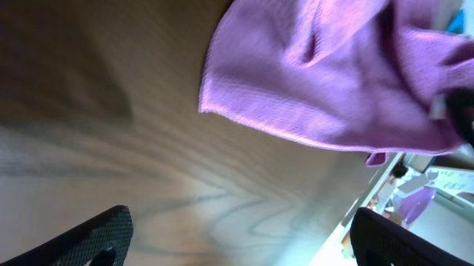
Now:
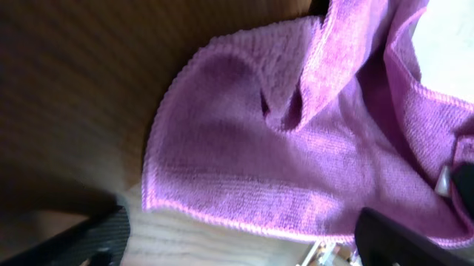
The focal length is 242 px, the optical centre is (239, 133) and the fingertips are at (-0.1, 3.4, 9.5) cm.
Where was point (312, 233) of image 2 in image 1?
[317, 139]
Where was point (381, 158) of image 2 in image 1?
[382, 93]
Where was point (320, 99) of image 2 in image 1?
[334, 39]
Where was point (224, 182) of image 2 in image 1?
[253, 97]
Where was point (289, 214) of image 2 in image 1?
[299, 124]
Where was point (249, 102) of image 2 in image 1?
[273, 41]
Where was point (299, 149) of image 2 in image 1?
[312, 82]
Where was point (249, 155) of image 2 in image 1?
[271, 80]
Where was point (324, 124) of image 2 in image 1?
[334, 65]
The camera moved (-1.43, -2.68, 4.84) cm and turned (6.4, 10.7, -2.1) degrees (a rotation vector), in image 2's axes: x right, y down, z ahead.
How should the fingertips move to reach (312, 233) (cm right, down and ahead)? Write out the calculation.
Same point in image 1: (317, 139)
Lens distortion: small
Without the rotation = (317, 139) rotated by (-6.4, -10.7, 2.1) degrees = (269, 167)
Disparity in y = 167 − 233 = -66 px
Pixels from centre = 167 − 133 = 34 px
Depth = (focal length × move down − pixels from centre × move ahead) ÷ disparity = (242 × (-2.68) − 34 × 4.84) ÷ (-66) = (-648.56 − 164.56) ÷ (-66) = -813.12 ÷ (-66) = 12.3 cm
Right of the camera = (x − centre x) × depth ÷ focal length = (312 − 239) × 12.3 ÷ 242 = 3.7 cm
Down from the camera = (y − centre y) × depth ÷ focal length = (233 − 133) × 12.3 ÷ 242 = 5.1 cm
Offset = (right, down, depth) − fingertips = (3.7, 5.1, 12.3) − (-0.1, 3.4, 9.5) = (3.8, 1.7, 2.8) cm
Would closing now pinch that exact spot? no
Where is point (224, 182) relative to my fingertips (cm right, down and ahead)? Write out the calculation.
Same point in image 1: (253, 97)
Lens distortion: small
Without the rotation = (253, 97) rotated by (-6.4, -10.7, 2.1) degrees = (208, 124)
Disparity in y = 124 − 182 = -58 px
Pixels from centre = 124 − 133 = -9 px
Depth = (focal length × move down − pixels from centre × move ahead) ÷ disparity = (242 × (-2.68) − (-9) × 4.84) ÷ (-58) = (-648.56 − (-43.56)) ÷ (-58) = -605 ÷ (-58) = 10.4 cm
Right of the camera = (x − centre x) × depth ÷ focal length = (224 − 239) × 10.4 ÷ 242 = -0.6 cm
Down from the camera = (y − centre y) × depth ÷ focal length = (182 − 133) × 10.4 ÷ 242 = 2.1 cm
Offset = (right, down, depth) − fingertips = (-0.6, 2.1, 10.4) − (-0.1, 3.4, 9.5) = (-0.5, -1.3, 0.9) cm
Would closing now pinch that exact spot? maybe
